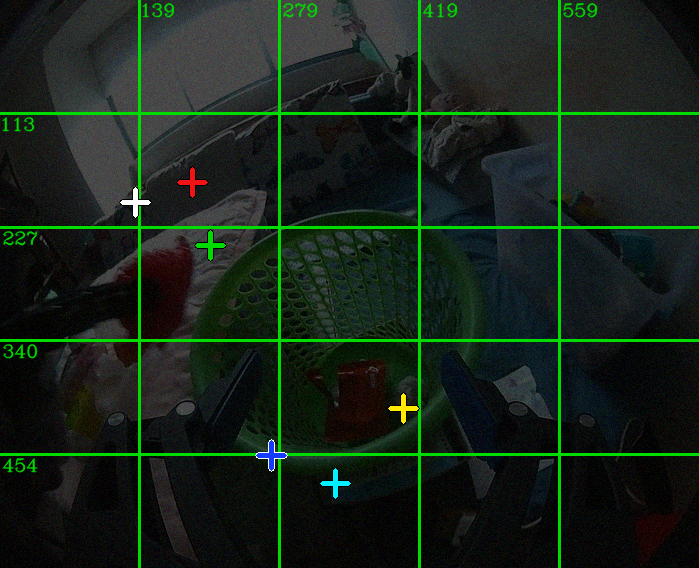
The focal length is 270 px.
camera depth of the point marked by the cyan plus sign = 12in
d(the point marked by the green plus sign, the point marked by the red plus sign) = 36in
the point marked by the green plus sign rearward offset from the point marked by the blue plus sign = 10in
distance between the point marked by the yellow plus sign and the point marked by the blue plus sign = 9in
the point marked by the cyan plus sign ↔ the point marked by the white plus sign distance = 60in
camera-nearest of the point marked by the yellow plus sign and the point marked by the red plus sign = the point marked by the yellow plus sign
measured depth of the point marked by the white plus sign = 41in
